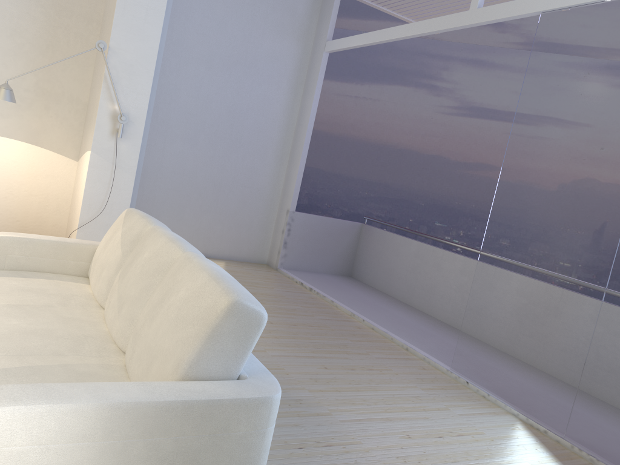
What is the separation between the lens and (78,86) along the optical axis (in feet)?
14.9

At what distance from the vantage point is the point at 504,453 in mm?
2958

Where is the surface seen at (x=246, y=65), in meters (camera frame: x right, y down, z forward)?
(-0.76, -1.99, 6.40)

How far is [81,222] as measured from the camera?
4.09 meters

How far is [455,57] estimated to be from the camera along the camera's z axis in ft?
30.2

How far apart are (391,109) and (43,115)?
646cm

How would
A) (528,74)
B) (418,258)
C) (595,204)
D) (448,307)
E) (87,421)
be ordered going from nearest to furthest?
1. (87,421)
2. (595,204)
3. (528,74)
4. (448,307)
5. (418,258)

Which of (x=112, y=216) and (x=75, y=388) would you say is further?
(x=112, y=216)

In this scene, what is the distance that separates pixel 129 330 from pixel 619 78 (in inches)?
124

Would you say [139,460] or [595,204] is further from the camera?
[595,204]

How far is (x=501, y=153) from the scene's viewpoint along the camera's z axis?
8987mm

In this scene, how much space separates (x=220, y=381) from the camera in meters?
1.69

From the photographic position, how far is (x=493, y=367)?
12.4ft

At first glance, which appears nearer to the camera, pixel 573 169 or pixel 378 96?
pixel 573 169

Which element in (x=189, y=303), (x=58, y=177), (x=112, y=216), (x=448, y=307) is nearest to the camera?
(x=189, y=303)

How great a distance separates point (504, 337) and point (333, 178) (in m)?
6.59

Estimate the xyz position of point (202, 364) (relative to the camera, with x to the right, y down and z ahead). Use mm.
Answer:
(-336, 414, 1680)

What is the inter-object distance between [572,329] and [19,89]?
445 centimetres

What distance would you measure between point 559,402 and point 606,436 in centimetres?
32

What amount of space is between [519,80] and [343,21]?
11.6 ft

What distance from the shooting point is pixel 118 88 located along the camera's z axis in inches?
158

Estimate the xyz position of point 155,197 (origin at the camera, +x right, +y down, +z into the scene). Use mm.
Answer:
(-1785, -402, 6196)

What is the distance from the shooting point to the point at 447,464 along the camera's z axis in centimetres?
269
